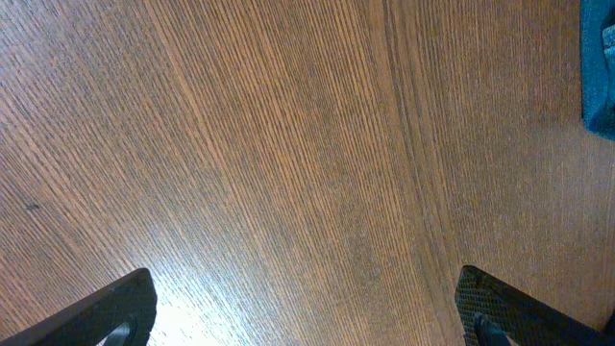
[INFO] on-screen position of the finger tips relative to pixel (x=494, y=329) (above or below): Above
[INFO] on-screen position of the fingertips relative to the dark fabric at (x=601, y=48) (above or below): Below
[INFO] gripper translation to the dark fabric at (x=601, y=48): Right 7.4 in; up 2.2 in; forward 5.6 in
